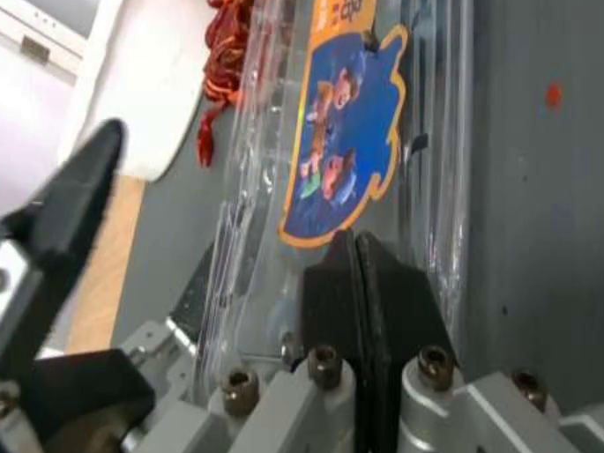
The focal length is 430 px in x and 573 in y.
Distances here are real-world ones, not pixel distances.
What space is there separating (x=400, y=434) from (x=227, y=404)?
0.119 feet

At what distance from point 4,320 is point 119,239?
478 millimetres

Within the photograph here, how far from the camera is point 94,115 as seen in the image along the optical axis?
37.1cm

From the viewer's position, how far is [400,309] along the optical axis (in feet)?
0.33

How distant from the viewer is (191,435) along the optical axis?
7.6 cm

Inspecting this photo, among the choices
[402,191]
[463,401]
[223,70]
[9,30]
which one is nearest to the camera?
[463,401]

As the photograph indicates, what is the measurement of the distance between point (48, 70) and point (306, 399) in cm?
94.2

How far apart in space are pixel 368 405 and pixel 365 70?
101 mm

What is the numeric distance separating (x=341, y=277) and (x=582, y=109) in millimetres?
75

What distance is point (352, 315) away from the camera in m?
0.10

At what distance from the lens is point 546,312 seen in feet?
0.36

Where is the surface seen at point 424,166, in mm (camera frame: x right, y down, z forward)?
(43, -16, 150)

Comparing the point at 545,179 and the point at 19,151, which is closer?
the point at 545,179

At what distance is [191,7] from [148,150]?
0.11m

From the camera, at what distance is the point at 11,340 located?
116mm

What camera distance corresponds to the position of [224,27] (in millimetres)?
325

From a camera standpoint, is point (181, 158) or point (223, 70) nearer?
point (223, 70)

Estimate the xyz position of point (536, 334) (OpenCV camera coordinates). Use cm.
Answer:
(6.3, 2.2, 11.1)

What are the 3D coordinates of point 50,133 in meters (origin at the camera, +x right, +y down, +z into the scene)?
(-0.494, -0.137, 0.863)

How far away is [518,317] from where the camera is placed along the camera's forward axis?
115 mm

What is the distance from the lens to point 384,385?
9.1 centimetres

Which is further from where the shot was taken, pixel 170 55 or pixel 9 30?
pixel 9 30

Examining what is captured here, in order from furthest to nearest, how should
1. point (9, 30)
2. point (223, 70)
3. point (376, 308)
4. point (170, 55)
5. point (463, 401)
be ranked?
point (9, 30), point (170, 55), point (223, 70), point (376, 308), point (463, 401)
